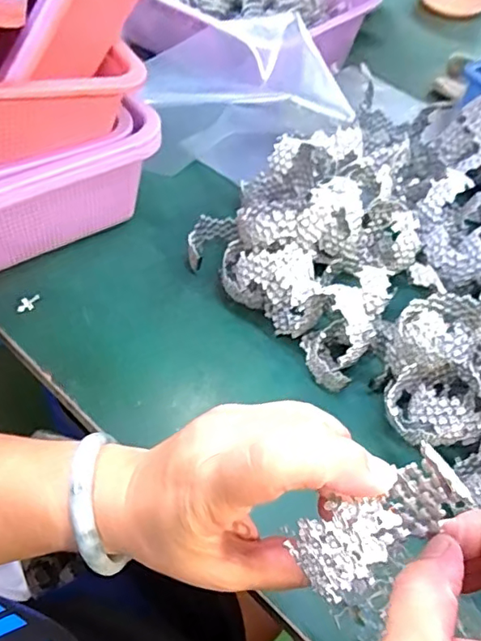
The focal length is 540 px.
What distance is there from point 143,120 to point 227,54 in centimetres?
19.5

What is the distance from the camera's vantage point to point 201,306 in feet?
1.616

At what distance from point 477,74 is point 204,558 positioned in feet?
1.961

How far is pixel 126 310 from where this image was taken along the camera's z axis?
0.478m

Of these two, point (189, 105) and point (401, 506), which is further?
point (189, 105)

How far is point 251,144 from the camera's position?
67.7cm

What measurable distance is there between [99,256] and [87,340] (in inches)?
3.69

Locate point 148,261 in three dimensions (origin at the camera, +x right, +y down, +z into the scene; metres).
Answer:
(-0.084, -0.045, 0.520)

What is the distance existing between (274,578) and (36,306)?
345mm

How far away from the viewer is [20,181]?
434 millimetres

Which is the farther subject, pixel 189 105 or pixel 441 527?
pixel 189 105

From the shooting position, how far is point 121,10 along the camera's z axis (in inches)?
18.59

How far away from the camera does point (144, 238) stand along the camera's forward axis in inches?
21.24

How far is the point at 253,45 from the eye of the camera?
2.107ft

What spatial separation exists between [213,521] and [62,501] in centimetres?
8.3

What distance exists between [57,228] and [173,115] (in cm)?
21.6

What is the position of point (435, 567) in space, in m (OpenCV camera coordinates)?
(0.070, 0.089, 0.178)

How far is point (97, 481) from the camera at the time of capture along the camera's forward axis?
0.742ft

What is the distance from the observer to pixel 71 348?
45.0 centimetres

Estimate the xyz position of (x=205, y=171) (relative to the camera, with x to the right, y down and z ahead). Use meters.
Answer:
(-0.038, -0.144, 0.633)
